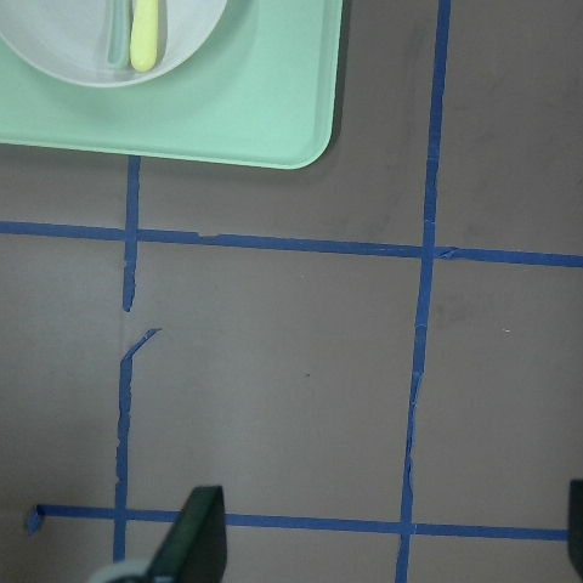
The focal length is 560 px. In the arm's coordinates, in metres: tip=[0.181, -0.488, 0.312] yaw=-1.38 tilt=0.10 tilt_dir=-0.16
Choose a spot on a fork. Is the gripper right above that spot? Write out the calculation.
Fork: pixel (146, 37)
Where the gripper would land: (356, 358)
Offset right in the image ≈ -0.160 m
Offset up in the image ≈ 0.260 m
Image right, in the arm's axes = (cos(yaw), sin(yaw)) = (cos(-1.38), sin(-1.38)) = (0.190, -0.982)
Image up, in the arm's axes = (-sin(yaw), cos(yaw)) = (0.982, 0.190)
Move = offset right * image right + offset up * image up = -0.160 * (0.190, -0.982) + 0.260 * (0.982, 0.190) = (0.225, 0.207) m
Goal = tip + move = (0.181, -0.488) + (0.225, 0.207) = (0.406, -0.281) m
Length of the move = sqrt(0.225^2 + 0.207^2) = 0.306 m
Lined up (within 0.02 m)? 0.306 >= 0.02, so no
